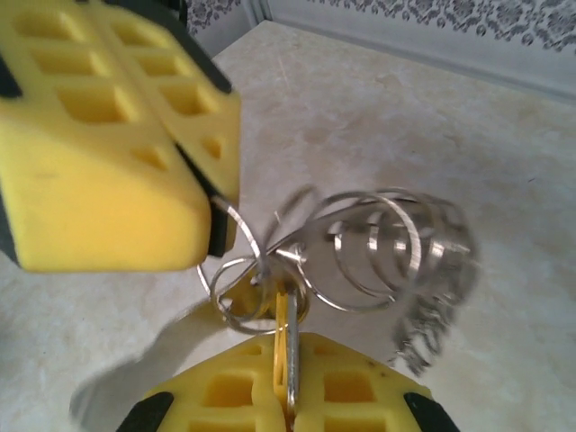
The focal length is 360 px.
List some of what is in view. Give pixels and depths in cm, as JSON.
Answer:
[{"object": "key", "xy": [286, 328], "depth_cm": 6.9}]

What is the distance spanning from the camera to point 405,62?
54.3cm

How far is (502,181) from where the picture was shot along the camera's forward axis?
38.3 centimetres

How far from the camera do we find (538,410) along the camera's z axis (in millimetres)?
264

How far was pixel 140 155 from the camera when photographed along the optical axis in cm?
6.1

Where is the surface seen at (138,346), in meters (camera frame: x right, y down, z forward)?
(-0.164, 0.138, 0.384)

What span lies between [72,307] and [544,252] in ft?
1.733

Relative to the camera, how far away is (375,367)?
72 millimetres

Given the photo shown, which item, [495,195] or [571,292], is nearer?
[571,292]

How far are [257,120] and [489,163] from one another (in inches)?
13.03

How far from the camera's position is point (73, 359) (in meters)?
0.396

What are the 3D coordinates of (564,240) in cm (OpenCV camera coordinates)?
(26.0, 2.0, 33.0)

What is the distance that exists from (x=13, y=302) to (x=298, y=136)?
451 mm

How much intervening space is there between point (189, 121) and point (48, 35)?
0.035 meters

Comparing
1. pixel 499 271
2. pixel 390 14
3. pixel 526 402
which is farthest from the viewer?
pixel 390 14

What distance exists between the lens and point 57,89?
0.198 ft

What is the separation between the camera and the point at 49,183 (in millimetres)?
57

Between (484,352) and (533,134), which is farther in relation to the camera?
(533,134)
